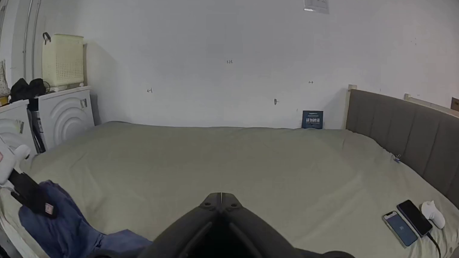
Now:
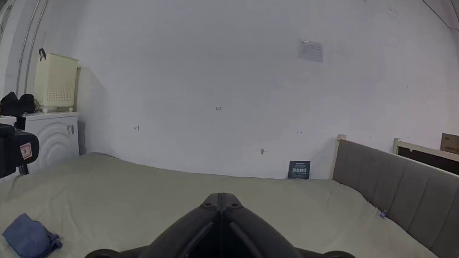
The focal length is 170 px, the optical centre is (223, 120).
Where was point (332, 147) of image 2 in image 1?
[344, 97]
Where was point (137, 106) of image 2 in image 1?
[148, 69]
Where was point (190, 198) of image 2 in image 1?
[208, 147]
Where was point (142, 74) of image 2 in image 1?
[150, 38]
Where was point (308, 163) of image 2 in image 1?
[320, 113]
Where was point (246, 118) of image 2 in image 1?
[257, 69]
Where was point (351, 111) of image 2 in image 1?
[360, 63]
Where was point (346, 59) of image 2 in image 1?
[352, 12]
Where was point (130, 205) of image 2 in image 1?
[150, 158]
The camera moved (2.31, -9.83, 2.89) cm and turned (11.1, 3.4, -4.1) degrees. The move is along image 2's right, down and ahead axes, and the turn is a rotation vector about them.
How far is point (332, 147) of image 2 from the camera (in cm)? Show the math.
Same point in image 1: (344, 97)
Lens distortion: too large to triangulate
Estimated depth ≈ 116.1 cm
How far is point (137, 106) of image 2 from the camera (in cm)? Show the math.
Same point in image 1: (148, 69)
Lens distortion: too large to triangulate
Estimated depth ≈ 122.8 cm
